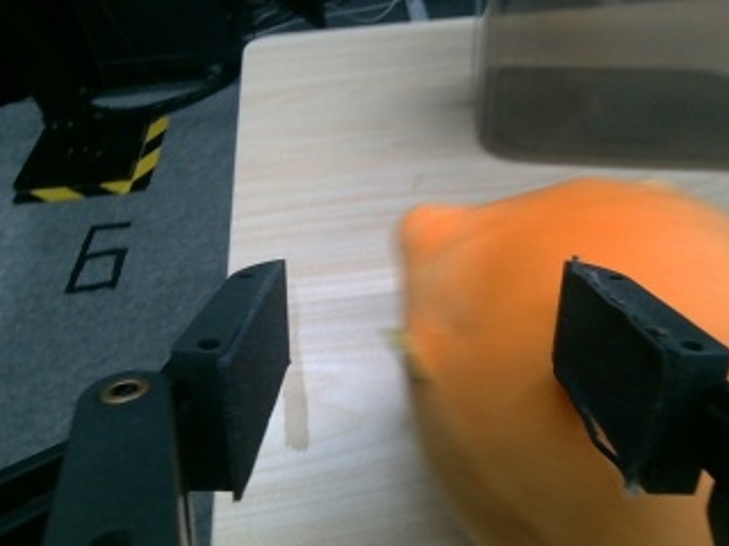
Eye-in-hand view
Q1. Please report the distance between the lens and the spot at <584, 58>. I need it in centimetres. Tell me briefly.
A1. Relative to the camera, the spot at <584, 58> sits at a depth of 25.1 cm.

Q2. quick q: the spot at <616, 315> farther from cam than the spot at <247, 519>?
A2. no

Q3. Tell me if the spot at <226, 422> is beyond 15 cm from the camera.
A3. no

